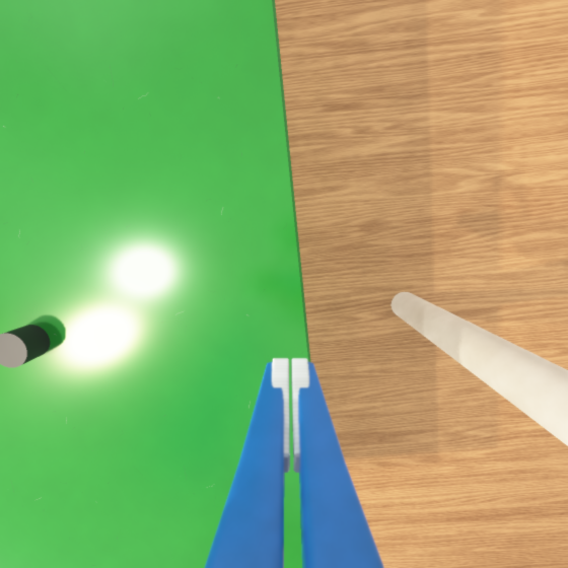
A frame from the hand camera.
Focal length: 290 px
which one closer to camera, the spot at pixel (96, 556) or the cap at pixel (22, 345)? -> cap at pixel (22, 345)
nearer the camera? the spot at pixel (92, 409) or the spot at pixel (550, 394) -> spot at pixel (92, 409)
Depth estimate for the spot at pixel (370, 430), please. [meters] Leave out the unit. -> 1.114
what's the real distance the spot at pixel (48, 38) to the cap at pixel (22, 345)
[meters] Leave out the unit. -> 0.221
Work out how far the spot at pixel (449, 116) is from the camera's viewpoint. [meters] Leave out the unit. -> 0.927
